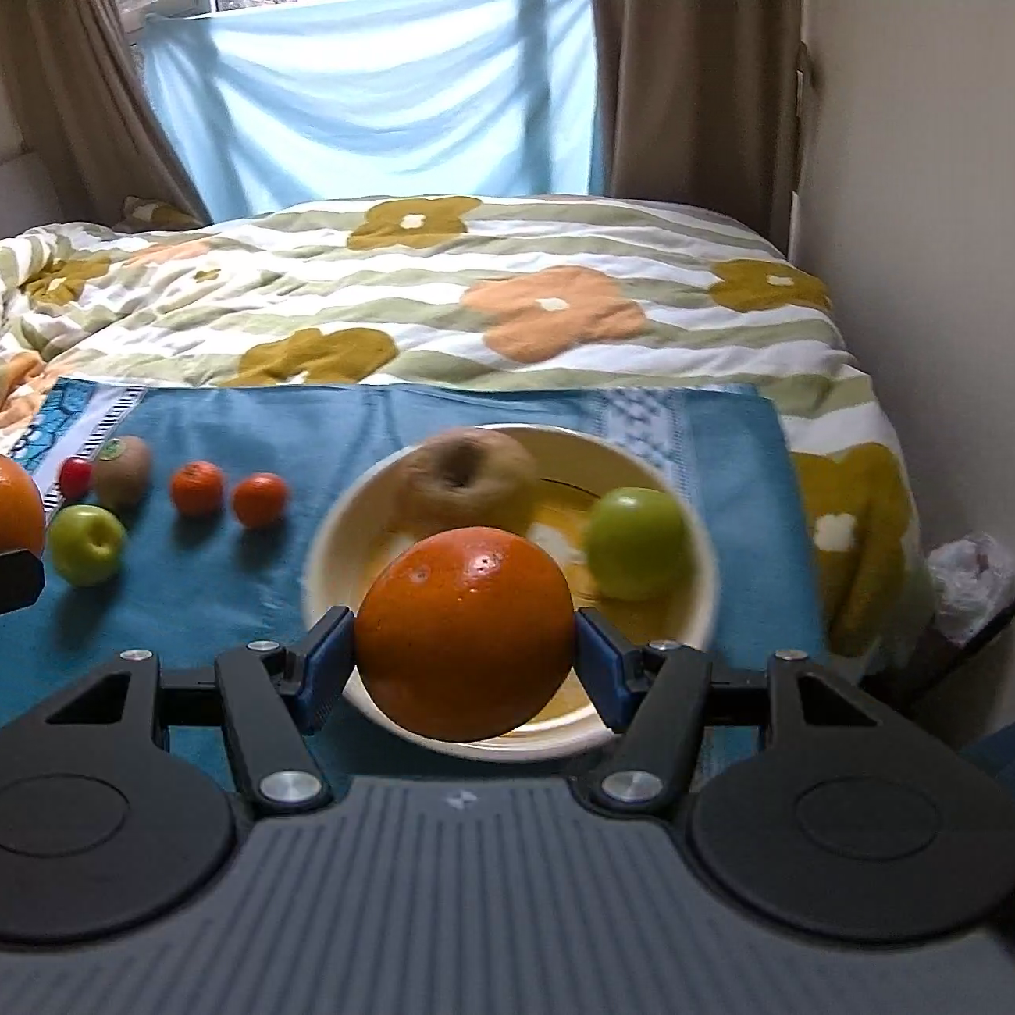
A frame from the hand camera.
### How wide should I open the fingers to get around the green apple seen at (635, 537)? Tell me briefly.
52 millimeters or so.

### hey which is further back, the green apple seen at (635, 537) or the kiwi seen at (123, 463)
Tell me briefly.
The kiwi, by depth.

### distance from camera to the cherry tomato seen at (258, 502)? Tell me briefly.
Depth: 337 millimeters.

